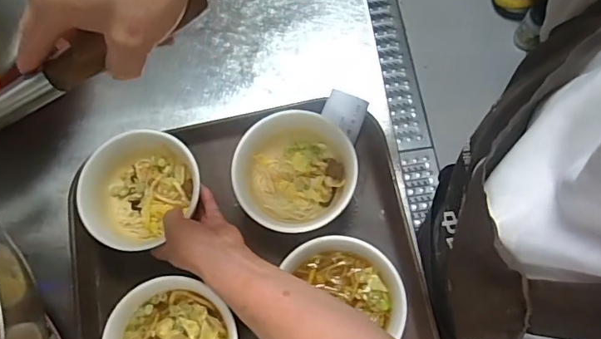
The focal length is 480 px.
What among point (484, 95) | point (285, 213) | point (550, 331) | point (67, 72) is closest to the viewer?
point (550, 331)

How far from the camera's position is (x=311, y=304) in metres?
0.377

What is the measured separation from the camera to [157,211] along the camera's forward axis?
0.537 m

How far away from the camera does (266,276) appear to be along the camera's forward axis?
41.1cm

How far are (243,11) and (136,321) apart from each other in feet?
1.380

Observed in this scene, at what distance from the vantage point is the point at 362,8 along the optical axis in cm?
65.4

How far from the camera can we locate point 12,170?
0.599m

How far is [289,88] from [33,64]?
1.281ft

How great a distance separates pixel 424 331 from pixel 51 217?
0.482 meters

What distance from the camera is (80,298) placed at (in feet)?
1.892

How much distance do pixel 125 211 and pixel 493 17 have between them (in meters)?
1.431

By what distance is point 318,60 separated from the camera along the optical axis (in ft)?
2.125

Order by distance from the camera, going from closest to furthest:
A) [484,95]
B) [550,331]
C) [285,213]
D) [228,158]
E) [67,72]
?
[550,331] → [67,72] → [285,213] → [228,158] → [484,95]

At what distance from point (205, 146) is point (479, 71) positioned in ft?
4.028

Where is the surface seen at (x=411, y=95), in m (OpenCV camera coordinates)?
(0.356, -0.239, 1.555)

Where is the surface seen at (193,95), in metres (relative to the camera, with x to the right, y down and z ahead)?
(-0.140, -0.097, 0.628)

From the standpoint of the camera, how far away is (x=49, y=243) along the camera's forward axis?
620 mm

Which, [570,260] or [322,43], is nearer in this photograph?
[570,260]

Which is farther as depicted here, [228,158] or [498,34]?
[498,34]

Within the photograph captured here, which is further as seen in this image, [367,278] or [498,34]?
[498,34]

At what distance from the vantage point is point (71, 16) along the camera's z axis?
0.242 m

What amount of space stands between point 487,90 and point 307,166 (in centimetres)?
120.0

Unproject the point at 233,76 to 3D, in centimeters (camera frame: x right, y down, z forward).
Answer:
(-8.8, -12.2, 63.1)
